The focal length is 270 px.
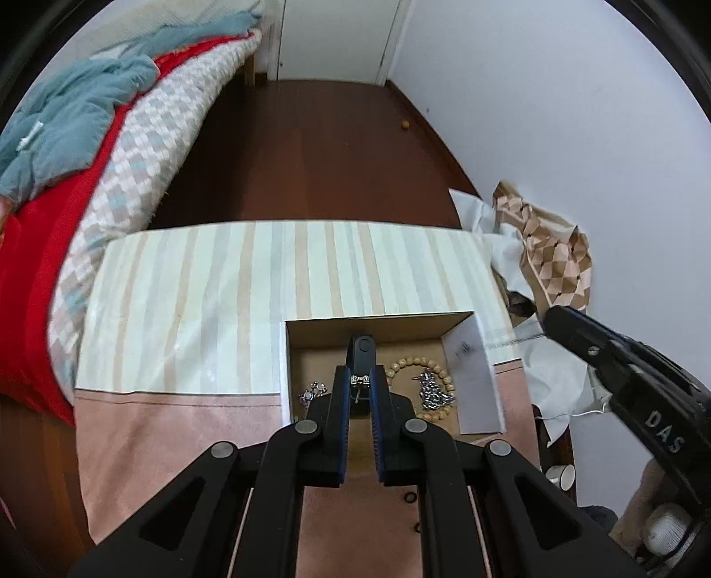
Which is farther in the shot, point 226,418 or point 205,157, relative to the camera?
point 205,157

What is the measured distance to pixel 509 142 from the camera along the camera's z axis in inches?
31.01

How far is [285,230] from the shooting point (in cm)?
31.3

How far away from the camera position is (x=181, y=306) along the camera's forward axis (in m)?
0.246

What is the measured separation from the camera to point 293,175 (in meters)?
0.969

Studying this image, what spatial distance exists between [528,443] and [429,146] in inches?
57.96

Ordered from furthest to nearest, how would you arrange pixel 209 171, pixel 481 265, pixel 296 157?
pixel 296 157 > pixel 209 171 > pixel 481 265

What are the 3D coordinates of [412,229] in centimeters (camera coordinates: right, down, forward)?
(7.4, -9.9, 35.7)

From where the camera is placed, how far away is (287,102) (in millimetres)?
1273

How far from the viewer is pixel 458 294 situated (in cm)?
32.5

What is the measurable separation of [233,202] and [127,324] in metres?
0.760

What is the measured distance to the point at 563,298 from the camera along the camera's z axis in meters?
0.578

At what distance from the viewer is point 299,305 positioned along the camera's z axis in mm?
277

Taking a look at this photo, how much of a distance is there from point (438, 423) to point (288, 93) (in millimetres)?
1915

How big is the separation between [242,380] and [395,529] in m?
0.208

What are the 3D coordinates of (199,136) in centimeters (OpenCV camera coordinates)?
(-78.9, -82.5, 100.4)

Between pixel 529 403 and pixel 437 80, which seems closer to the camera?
pixel 529 403
